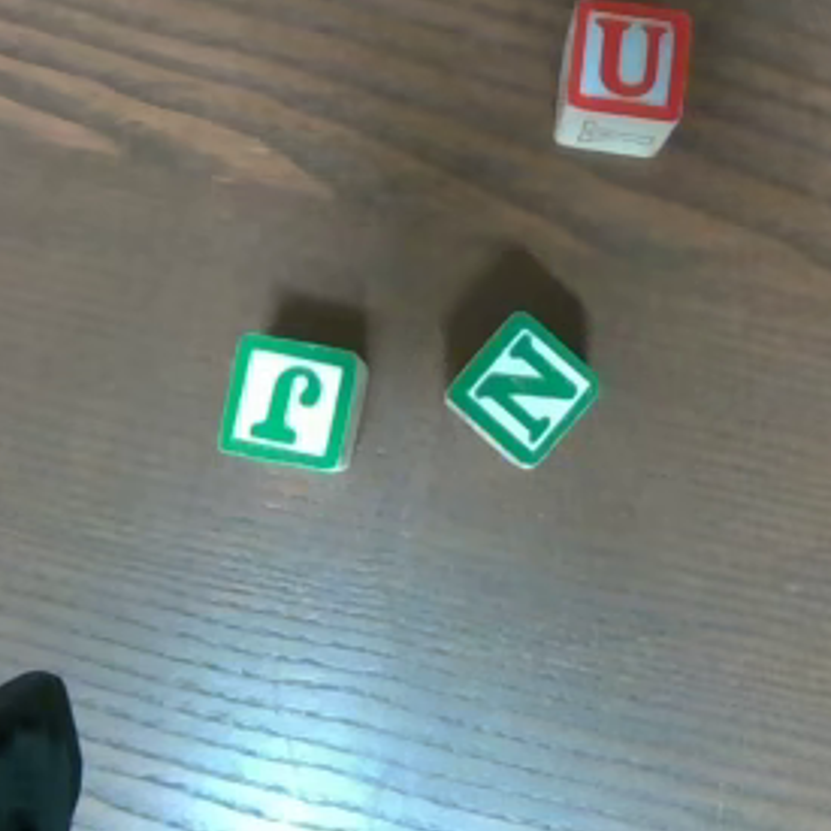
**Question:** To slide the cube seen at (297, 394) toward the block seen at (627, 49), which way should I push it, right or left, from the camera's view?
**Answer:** Right

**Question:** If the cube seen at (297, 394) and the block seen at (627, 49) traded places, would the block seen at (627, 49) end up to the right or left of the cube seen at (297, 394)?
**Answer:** Left

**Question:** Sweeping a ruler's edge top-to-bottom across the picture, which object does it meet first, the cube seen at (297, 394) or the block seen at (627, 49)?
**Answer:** The block

